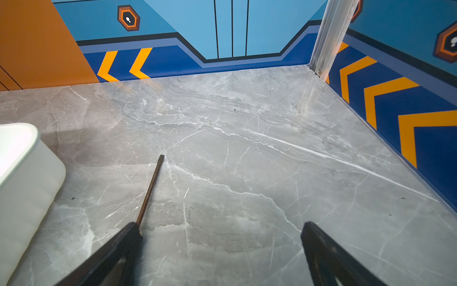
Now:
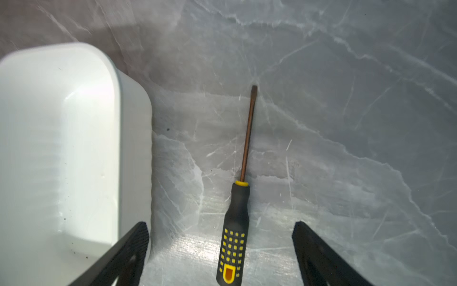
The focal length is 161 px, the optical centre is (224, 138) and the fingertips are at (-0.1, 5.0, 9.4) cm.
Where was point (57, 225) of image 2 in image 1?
out of view
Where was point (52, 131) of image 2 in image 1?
out of view
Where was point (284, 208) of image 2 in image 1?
[179, 260]
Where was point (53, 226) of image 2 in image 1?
out of view
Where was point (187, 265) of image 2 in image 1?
out of view
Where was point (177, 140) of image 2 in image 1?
[79, 207]
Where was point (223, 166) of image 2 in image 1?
[120, 225]
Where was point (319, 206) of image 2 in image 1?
[215, 246]
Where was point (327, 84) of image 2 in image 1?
[212, 149]
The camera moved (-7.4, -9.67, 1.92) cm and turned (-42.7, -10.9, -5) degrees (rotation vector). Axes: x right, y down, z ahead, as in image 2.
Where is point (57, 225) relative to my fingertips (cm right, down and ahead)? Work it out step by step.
In image 1: out of view, so can't triangulate
Depth: about 21.2 cm
Right of the camera: about -22.2 cm
Down from the camera: about 10.7 cm
Offset = (right, down, depth) - fingertips = (-22.2, 10.7, 21.2) - (-0.1, 5.0, 9.4) = (-22.1, 5.7, 11.8) cm
Between the fingers? no
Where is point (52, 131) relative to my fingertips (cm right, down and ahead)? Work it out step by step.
In image 1: out of view, so can't triangulate
Depth: about 21.2 cm
Right of the camera = (x - centre x) * depth / focal length = (52 - 224) * 21.2 / 161 = -22.6 cm
Down from the camera = (y - centre y) * depth / focal length = (131 - 138) * 21.2 / 161 = -0.9 cm
Offset = (right, down, depth) - fingertips = (-22.6, -0.9, 21.2) - (-0.1, 5.0, 9.4) = (-22.5, -5.9, 11.8) cm
Between the fingers? no
